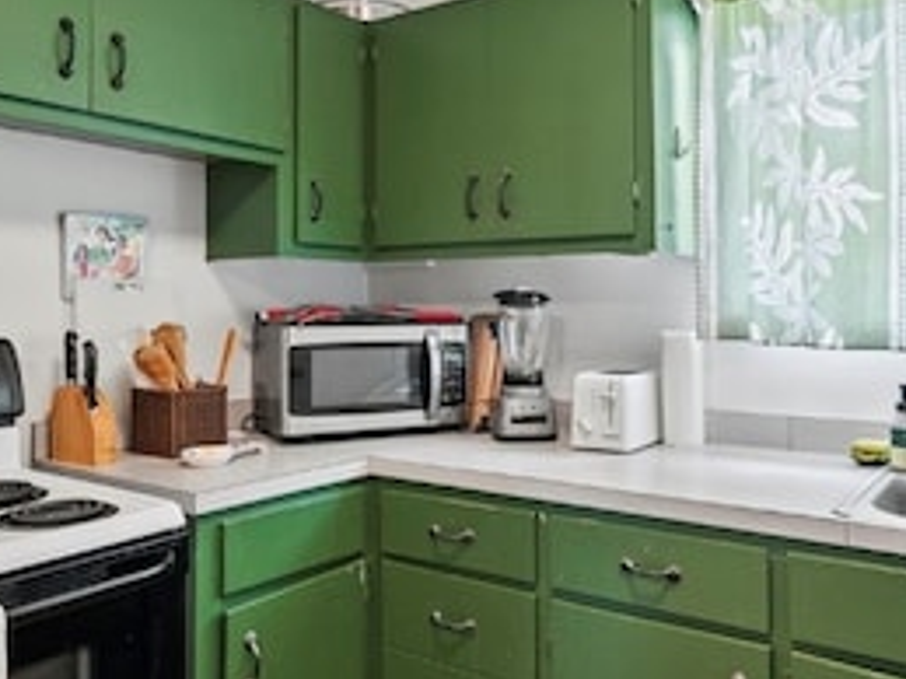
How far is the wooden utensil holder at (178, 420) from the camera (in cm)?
200.8
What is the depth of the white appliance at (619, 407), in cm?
204.7
